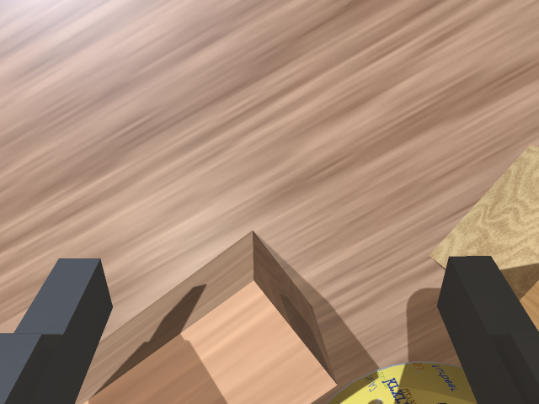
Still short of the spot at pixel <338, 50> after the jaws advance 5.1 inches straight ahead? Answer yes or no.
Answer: No
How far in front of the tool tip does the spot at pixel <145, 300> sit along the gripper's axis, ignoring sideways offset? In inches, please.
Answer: Something like 1.4 inches.
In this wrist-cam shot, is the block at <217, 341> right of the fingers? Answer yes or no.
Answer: No
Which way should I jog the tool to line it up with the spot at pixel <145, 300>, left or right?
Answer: I'd say left.
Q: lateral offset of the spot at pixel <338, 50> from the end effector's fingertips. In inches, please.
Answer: From here, 0.7 inches right.
